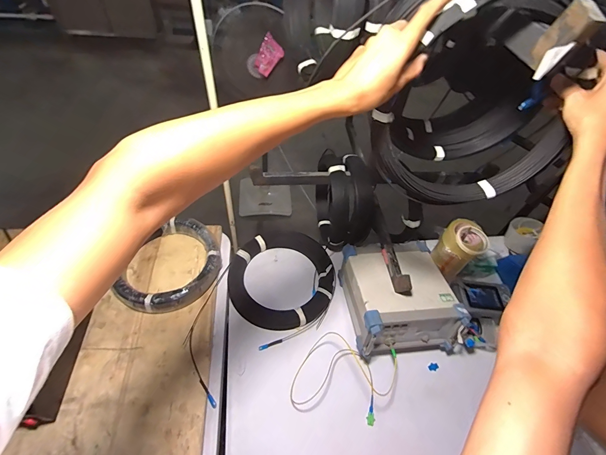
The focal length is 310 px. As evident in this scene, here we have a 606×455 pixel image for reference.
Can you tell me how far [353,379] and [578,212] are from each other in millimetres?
693

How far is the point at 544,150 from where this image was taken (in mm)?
459

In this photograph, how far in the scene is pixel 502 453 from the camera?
22.8 cm

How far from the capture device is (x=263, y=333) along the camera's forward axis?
893 mm

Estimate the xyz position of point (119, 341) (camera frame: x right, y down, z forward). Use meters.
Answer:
(-0.499, 0.310, 0.834)

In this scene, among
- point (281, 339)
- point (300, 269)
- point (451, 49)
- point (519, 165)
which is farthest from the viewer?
point (300, 269)

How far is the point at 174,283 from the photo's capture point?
3.112ft

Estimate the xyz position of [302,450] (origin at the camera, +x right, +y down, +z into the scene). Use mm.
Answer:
(-1, 539, 741)

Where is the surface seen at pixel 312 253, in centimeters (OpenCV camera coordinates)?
(3.3, 8.8, 102.2)

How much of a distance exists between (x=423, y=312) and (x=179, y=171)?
0.72 metres

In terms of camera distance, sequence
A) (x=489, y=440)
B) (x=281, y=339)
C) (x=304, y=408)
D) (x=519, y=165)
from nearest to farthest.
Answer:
1. (x=489, y=440)
2. (x=519, y=165)
3. (x=304, y=408)
4. (x=281, y=339)

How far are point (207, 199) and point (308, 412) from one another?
1.04m

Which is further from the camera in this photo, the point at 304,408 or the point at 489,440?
the point at 304,408

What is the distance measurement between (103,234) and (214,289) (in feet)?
2.51

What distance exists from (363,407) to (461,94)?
833mm

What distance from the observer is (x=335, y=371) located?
846mm

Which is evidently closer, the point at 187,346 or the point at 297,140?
the point at 187,346

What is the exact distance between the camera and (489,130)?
0.60 m

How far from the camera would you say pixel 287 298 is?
37.27 inches

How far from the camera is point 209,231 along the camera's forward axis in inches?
41.25

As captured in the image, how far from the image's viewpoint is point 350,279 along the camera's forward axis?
888 millimetres

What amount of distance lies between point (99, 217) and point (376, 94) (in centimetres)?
31.8

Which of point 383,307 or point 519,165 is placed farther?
point 383,307
